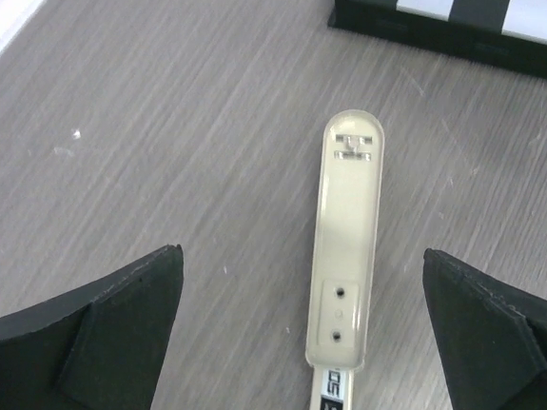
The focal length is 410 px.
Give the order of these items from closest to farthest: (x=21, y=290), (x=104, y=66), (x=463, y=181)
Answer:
(x=463, y=181)
(x=21, y=290)
(x=104, y=66)

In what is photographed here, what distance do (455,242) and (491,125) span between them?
0.089 meters

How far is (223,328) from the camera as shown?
0.270m

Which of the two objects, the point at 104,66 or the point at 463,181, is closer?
the point at 463,181

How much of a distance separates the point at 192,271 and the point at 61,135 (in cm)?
15.3

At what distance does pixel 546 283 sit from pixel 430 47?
0.600 ft

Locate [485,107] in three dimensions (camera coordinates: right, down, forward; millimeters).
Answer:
(152, -70, 281)

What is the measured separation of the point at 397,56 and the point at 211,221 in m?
0.184

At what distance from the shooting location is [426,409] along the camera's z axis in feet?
0.776

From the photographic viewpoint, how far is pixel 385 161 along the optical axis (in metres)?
0.283

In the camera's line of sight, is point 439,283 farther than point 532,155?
No

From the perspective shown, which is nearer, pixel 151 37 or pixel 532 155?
pixel 532 155

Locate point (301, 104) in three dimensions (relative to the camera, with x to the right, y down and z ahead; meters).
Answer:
(0.021, -0.075, 0.305)

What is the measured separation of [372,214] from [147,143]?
0.578 ft

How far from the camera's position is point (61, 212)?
31.2cm

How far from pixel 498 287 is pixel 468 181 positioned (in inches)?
7.57

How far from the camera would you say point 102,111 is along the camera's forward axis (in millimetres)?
330

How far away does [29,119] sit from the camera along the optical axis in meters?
0.339

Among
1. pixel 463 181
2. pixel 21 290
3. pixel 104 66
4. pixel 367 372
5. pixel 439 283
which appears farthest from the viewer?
pixel 104 66

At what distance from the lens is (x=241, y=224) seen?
0.287 meters

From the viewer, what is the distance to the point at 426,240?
263 mm

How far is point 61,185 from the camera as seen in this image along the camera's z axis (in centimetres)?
31.8

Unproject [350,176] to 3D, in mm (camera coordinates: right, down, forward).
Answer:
(48, -18, 253)
